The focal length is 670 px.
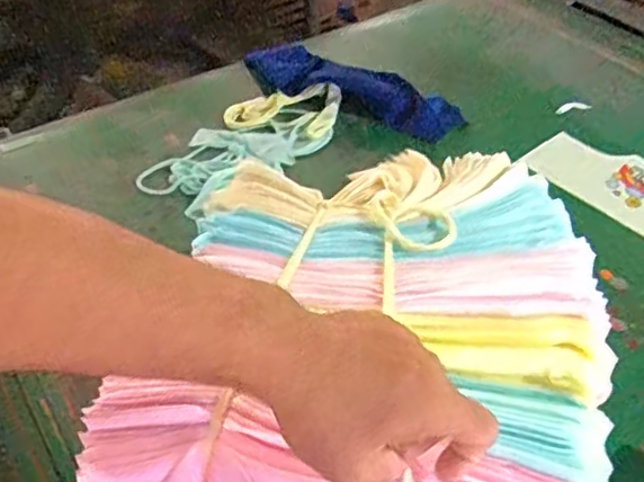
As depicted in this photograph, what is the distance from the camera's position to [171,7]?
205.8cm

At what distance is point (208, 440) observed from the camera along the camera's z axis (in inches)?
17.56

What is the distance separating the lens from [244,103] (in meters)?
1.016

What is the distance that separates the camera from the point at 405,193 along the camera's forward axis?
2.012ft

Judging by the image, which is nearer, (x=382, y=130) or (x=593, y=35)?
(x=382, y=130)

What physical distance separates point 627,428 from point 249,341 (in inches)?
18.16

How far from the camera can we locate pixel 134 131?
1012 mm

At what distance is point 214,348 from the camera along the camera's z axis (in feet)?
1.088

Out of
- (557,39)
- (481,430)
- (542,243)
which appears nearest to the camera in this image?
(481,430)

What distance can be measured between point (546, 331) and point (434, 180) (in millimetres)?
197

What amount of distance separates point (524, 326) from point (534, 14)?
90.3 cm

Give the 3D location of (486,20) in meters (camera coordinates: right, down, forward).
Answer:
(0.292, -0.390, 1.183)

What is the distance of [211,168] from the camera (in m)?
0.898

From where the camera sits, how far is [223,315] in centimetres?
33.2

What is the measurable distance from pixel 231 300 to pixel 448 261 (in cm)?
25.2

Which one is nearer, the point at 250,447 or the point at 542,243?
the point at 250,447

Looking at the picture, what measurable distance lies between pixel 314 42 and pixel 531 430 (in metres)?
0.916

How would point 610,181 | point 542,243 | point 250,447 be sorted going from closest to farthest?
point 250,447 < point 542,243 < point 610,181

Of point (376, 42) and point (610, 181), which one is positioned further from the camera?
point (376, 42)

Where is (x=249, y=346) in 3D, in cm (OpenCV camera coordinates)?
(-3.7, 5.3, 33.6)

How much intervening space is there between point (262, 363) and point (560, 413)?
0.732 feet

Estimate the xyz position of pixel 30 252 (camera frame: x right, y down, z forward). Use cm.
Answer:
(-12.6, 0.5, 28.8)

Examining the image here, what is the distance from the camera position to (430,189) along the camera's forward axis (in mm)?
620
